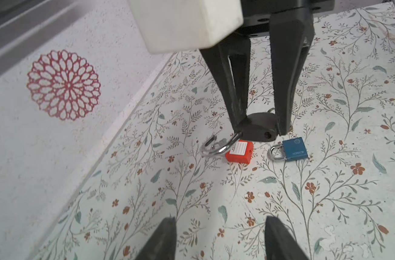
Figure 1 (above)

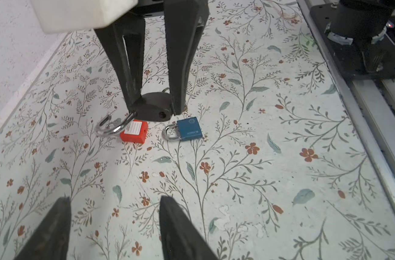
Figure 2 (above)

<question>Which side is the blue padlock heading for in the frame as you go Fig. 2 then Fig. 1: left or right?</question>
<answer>right</answer>
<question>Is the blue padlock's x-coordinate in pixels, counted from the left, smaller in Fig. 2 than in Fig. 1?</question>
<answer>yes</answer>
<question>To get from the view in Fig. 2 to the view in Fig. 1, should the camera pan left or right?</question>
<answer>left</answer>
